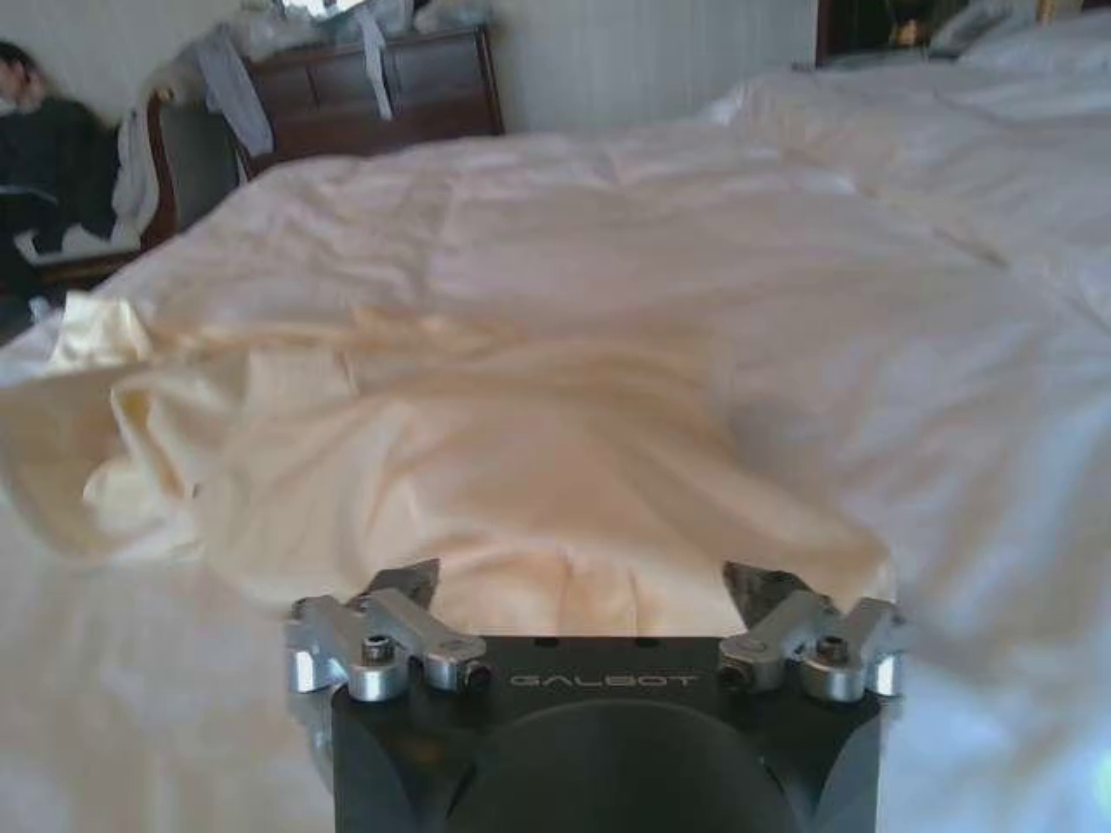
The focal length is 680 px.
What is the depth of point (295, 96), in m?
2.84
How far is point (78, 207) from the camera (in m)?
2.88
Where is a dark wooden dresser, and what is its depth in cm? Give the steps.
Pixel: (315, 91)
Edge pixels: (268, 113), (494, 76)
Span in the image = sqrt((494 - 268)**2 + (113 - 76)**2) = 229 px
Actual span ~ 97.4 cm
Distance from the camera = focal length * actual span / span in the image = 680 * 97.4 / 229 = 289.2 cm
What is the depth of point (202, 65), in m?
2.74
